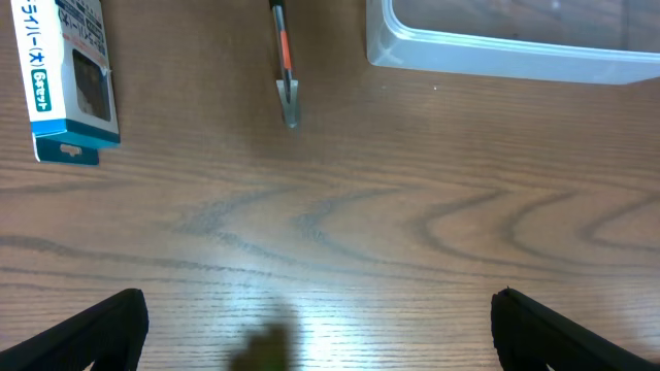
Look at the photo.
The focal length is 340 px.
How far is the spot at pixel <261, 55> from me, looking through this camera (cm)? 30.9 centimetres
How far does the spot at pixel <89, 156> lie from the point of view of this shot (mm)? 273 millimetres
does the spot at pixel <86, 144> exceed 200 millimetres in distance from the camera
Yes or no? Yes
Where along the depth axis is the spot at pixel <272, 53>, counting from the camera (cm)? 31.0 centimetres
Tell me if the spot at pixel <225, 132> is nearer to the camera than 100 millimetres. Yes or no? No
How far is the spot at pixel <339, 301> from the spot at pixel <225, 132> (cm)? 19.2 centimetres
